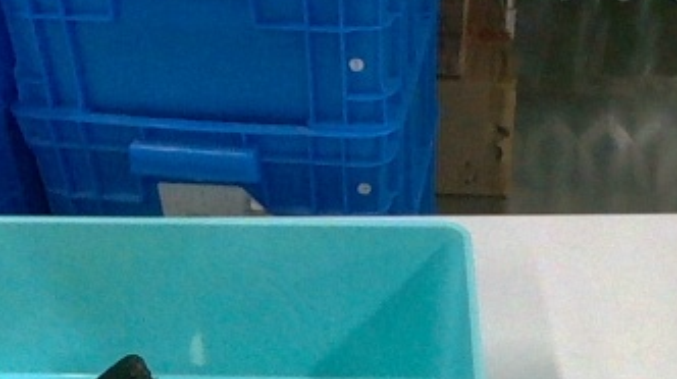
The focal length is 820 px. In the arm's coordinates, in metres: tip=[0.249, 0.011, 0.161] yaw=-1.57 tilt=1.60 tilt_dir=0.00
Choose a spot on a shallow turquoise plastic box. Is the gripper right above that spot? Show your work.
Shallow turquoise plastic box: pixel (319, 343)
Spot straight below the gripper: below the image
Offset right in the image: about -0.064 m
Offset up in the image: about 0.269 m
Image right, in the arm's axes = (cos(yaw), sin(yaw)) = (cos(-1.57), sin(-1.57)) = (0.001, -1.000)
Image up, in the arm's axes = (-sin(yaw), cos(yaw)) = (1.000, 0.001)
Move = offset right * image right + offset up * image up = -0.064 * (0.001, -1.000) + 0.269 * (1.000, 0.001) = (0.269, 0.064) m
Target = tip + move = (0.249, 0.011) + (0.269, 0.064) = (0.518, 0.075) m
Length of the move = sqrt(0.269^2 + 0.064^2) = 0.277 m
Lined up (within 0.02 m)? 0.277 >= 0.02, so no
